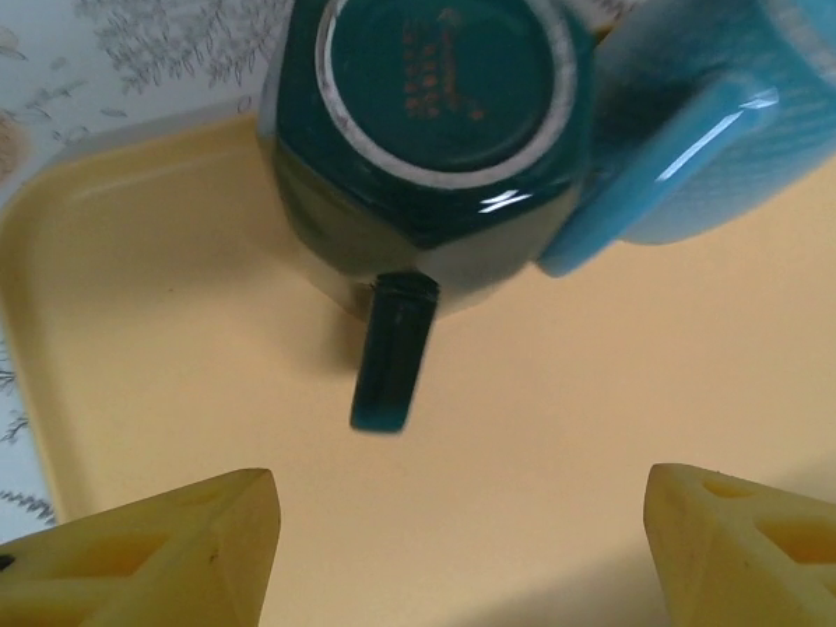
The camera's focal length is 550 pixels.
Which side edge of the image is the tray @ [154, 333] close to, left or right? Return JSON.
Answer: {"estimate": "left"}
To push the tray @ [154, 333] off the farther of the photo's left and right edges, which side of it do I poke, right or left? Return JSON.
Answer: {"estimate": "left"}
